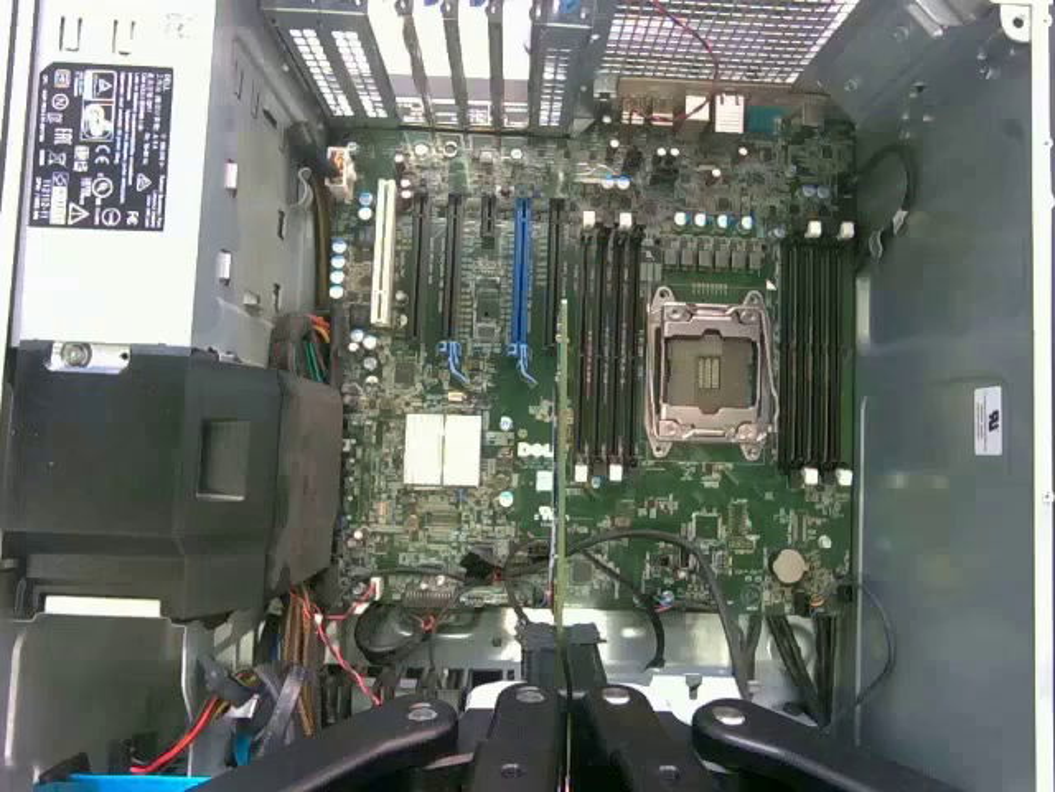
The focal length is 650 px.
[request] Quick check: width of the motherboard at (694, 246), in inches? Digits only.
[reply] 12.1
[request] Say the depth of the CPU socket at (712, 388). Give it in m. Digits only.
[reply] 0.392
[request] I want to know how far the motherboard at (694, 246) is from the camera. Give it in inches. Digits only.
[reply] 15.7
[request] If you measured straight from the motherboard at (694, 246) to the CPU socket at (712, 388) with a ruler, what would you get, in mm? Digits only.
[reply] 88
